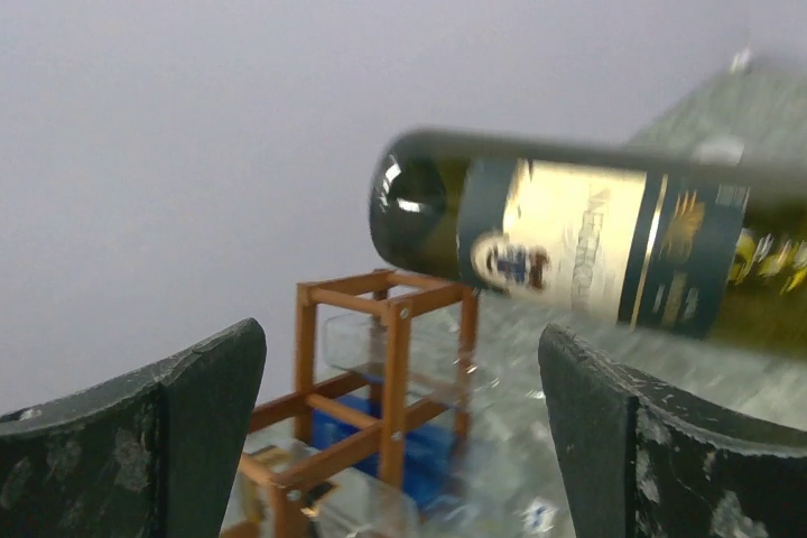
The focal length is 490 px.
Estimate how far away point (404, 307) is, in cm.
39.0
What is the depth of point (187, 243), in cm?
56.3
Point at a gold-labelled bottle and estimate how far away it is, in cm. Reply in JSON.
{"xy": [730, 254], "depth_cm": 16.3}
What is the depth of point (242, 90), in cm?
51.1
